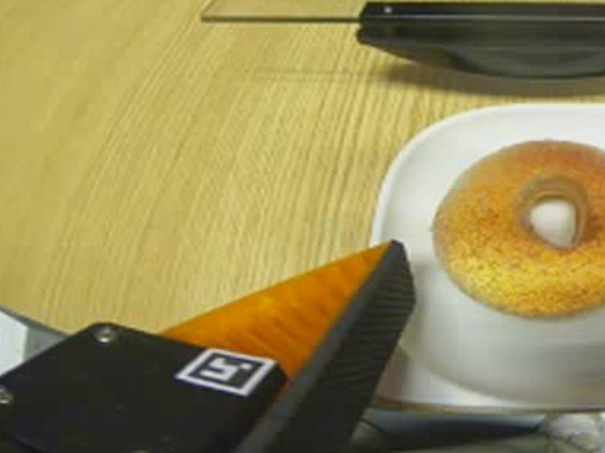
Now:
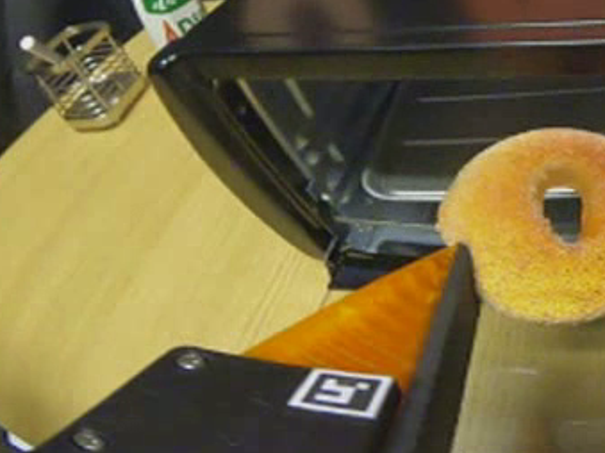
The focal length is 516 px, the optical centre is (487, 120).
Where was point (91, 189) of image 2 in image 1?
out of view
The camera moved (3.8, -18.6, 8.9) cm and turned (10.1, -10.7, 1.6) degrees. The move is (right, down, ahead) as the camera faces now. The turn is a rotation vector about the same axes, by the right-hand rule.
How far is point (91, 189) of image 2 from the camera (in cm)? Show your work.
In image 1: out of view, so can't triangulate
Estimated depth ~ 38.9 cm
